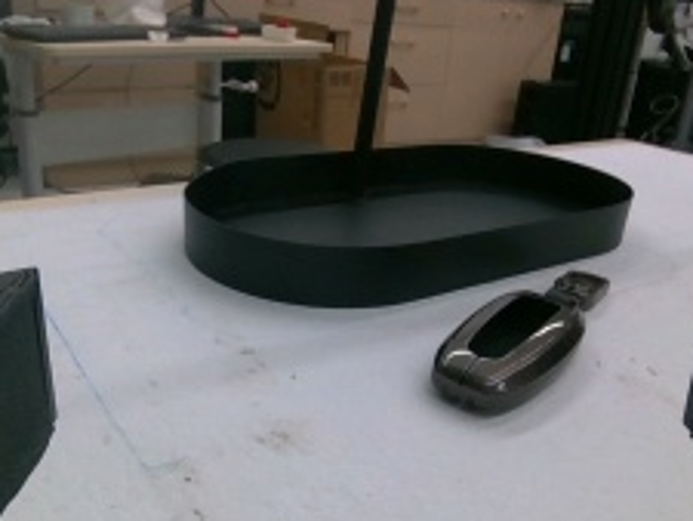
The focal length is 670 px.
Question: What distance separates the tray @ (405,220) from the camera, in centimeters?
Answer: That's 42.8 centimeters.

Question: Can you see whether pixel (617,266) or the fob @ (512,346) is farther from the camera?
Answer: Pixel (617,266), by depth.

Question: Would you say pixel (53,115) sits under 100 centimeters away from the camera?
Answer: No.

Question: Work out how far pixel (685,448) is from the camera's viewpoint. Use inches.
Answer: About 9.1 inches.

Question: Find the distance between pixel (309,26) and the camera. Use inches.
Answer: Roughly 90.2 inches from the viewpoint.

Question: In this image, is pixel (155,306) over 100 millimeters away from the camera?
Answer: Yes.

